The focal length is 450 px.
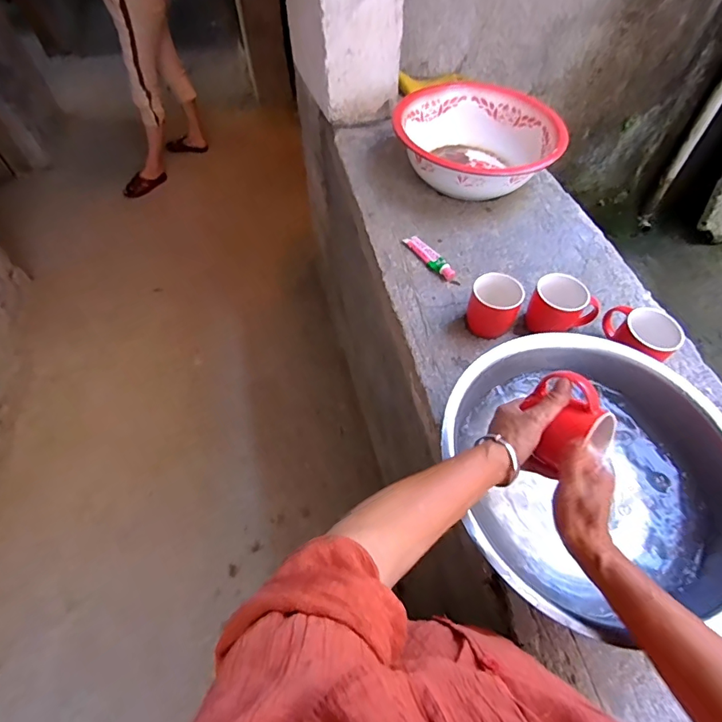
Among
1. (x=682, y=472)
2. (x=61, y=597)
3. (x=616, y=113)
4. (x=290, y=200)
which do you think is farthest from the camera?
(x=290, y=200)

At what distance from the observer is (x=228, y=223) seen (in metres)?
2.265

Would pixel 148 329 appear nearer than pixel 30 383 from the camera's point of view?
No

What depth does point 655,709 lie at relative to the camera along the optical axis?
0.487m

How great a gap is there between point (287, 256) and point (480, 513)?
5.536ft

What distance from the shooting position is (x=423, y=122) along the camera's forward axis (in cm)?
103.5

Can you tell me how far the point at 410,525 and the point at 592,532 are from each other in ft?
0.582

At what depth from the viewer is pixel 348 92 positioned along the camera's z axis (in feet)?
3.450

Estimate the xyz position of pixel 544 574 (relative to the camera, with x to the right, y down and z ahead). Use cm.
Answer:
(21.2, 24.7, 52.4)

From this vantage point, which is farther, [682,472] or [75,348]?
[75,348]

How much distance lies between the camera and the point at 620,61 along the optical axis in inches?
55.49

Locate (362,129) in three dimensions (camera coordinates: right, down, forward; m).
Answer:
(0.002, -0.572, 1.104)

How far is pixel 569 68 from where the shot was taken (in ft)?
4.517

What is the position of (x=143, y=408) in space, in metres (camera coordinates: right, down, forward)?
(-0.758, 0.165, 1.545)

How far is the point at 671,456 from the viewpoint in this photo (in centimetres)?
60.0

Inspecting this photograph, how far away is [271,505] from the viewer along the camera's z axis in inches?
53.86

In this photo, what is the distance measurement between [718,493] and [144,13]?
2.518 metres

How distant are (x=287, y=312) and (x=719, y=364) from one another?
67.71 inches

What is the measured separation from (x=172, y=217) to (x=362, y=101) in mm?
1599

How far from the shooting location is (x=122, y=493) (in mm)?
1389

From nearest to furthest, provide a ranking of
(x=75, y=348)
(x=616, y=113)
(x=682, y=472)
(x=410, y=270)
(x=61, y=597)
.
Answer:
(x=682, y=472), (x=410, y=270), (x=61, y=597), (x=616, y=113), (x=75, y=348)

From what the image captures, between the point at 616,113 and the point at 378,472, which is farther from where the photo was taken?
the point at 616,113

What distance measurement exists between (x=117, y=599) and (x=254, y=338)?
951 millimetres
